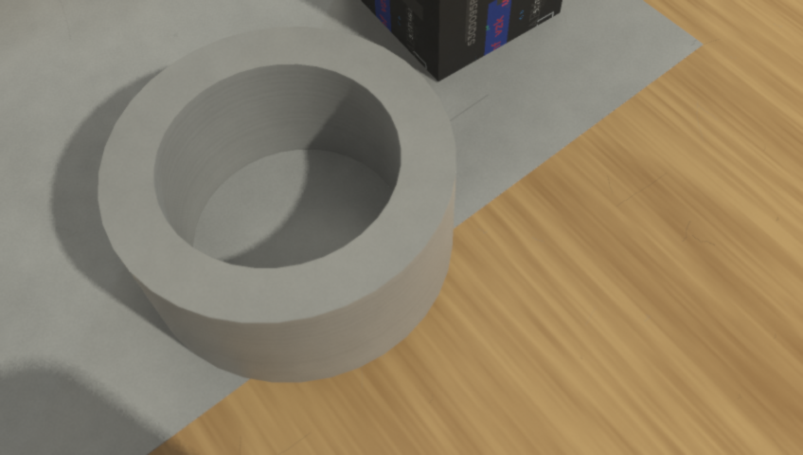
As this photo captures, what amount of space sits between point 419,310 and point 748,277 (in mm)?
115

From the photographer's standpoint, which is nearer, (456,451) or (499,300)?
(456,451)

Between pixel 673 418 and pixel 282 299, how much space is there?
0.13m

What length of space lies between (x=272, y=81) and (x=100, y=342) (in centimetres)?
10.5

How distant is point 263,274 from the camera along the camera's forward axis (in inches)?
8.94

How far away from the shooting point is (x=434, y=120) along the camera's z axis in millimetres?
253

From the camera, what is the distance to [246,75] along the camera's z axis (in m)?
0.27

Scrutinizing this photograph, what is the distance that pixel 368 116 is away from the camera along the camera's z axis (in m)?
0.27

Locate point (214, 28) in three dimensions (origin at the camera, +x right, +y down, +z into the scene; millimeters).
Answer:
(-79, -84, 341)

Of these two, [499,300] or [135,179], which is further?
[499,300]

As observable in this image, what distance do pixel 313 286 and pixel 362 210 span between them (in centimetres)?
7.3

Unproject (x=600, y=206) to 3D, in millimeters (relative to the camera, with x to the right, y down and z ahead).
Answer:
(72, -8, 292)

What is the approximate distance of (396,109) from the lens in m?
0.26

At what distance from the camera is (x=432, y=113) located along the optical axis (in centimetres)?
25.4

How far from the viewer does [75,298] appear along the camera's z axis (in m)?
0.28

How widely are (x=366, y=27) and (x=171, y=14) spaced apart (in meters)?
0.09

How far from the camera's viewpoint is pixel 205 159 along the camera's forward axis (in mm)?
284

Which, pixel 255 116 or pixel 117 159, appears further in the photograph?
pixel 255 116

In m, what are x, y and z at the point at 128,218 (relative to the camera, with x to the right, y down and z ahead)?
(-0.081, -0.003, 0.238)

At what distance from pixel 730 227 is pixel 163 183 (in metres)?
0.20

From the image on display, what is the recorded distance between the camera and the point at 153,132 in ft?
0.83
